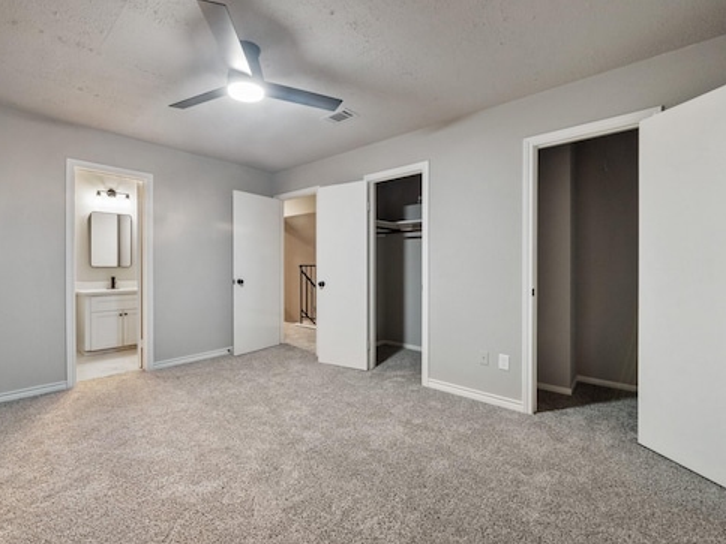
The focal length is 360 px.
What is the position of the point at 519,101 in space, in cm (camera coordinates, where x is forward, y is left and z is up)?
(301, -120, 135)

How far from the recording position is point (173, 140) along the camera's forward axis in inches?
139

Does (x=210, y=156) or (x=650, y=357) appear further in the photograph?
(x=210, y=156)

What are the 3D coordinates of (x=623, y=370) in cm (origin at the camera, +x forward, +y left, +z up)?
(365, -233, -90)

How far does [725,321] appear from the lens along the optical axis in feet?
6.78

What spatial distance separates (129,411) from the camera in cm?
261

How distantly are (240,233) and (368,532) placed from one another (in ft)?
12.2

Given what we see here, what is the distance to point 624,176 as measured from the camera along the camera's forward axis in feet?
11.8

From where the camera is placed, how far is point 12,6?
1.59 meters

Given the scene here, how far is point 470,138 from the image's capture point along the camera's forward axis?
326 centimetres

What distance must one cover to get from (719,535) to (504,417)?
4.04ft

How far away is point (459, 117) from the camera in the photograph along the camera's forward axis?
3310 mm

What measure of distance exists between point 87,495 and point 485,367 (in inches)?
112

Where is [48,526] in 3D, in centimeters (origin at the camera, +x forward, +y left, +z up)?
(140, 137, -110)

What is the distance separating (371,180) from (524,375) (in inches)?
92.6

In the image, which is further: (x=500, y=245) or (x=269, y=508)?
(x=500, y=245)

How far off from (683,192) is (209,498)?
301 cm

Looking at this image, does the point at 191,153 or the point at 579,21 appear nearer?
the point at 579,21

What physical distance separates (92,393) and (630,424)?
4296mm

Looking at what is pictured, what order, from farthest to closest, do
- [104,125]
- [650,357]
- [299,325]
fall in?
[299,325]
[104,125]
[650,357]

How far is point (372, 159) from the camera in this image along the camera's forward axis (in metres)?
3.97

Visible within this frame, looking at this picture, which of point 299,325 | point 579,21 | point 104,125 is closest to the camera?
point 579,21

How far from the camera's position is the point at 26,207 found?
9.07ft
